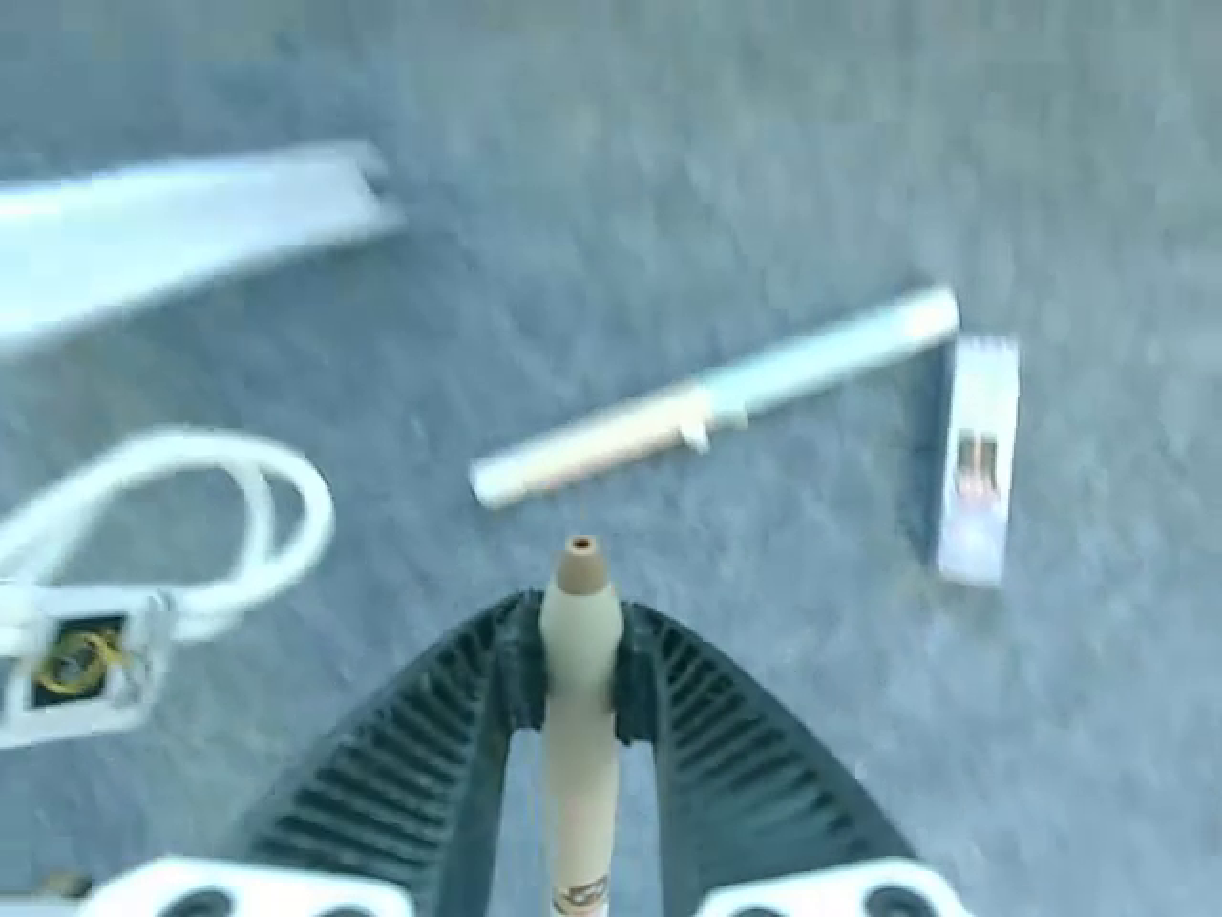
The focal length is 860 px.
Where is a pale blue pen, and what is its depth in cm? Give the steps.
Pixel: (795, 367)
Edges: (478, 497), (957, 313)
Span in the image = √((957 − 478)² + (497 − 313)²) = 513 px
Physical span ≈ 14.3 cm
Distance from the camera = focal length × physical span / span in the image = 860 × 14.3 / 513 = 24.0 cm
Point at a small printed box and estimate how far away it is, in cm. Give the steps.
Pixel: (982, 428)
Edges: (968, 583), (988, 337)
Span in the image = √((988 − 968)² + (583 − 337)²) = 247 px
Physical span ≈ 6.4 cm
Distance from the camera = focal length × physical span / span in the image = 860 × 6.4 / 247 = 22.3 cm
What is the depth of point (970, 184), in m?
0.241
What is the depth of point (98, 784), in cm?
27.0
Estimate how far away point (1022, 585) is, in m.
0.233
